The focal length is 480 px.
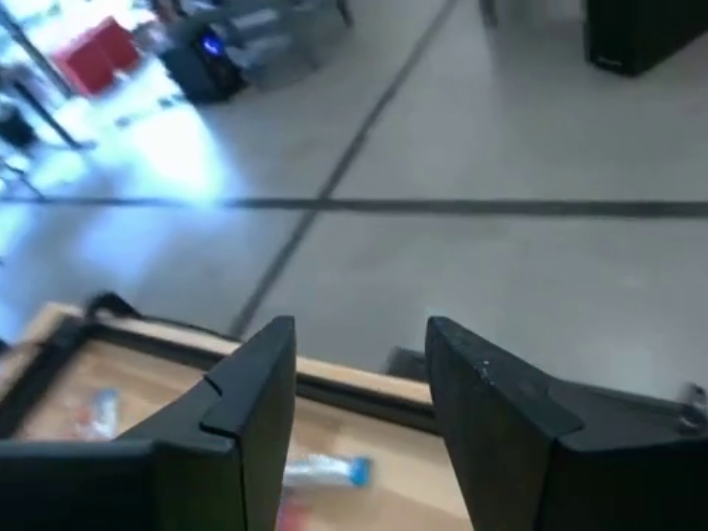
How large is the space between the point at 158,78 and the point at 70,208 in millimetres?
1565

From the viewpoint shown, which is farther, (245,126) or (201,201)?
(245,126)

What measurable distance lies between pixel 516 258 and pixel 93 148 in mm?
3812

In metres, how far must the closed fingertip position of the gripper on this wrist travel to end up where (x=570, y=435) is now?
0.054

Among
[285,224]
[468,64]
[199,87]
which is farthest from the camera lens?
[199,87]

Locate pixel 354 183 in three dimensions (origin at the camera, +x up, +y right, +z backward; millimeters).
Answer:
(371, 0, -2185)

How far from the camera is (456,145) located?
6.838ft

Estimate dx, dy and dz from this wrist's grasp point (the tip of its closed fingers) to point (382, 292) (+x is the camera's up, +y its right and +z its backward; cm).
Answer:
(-7.6, 9.2, -156.5)

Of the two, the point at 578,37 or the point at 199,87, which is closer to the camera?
the point at 578,37

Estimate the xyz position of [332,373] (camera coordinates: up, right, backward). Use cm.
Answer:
(-10.6, -2.2, -47.2)

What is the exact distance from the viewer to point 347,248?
191.1cm

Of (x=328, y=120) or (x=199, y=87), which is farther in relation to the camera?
(x=199, y=87)

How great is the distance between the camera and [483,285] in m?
1.537

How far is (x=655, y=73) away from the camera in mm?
1894

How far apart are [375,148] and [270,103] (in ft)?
3.794

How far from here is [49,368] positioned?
0.646 meters

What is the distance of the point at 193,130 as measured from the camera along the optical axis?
132.37 inches

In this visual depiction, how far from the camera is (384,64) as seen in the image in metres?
2.842

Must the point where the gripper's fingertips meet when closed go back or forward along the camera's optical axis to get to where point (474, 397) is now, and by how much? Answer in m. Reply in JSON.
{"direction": "back", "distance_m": 0.029}

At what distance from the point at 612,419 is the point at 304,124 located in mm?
2836

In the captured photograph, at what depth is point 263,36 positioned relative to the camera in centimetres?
324.3

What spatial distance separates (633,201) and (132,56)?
4488 mm

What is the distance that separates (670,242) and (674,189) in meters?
0.225

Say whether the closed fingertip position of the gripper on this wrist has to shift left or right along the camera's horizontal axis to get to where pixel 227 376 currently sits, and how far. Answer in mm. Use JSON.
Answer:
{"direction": "left", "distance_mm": 24}

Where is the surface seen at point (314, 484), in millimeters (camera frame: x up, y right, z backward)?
(-184, -33, -403)

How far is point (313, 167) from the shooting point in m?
2.418

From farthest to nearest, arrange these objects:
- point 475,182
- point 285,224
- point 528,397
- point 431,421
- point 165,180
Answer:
point 165,180, point 285,224, point 475,182, point 431,421, point 528,397
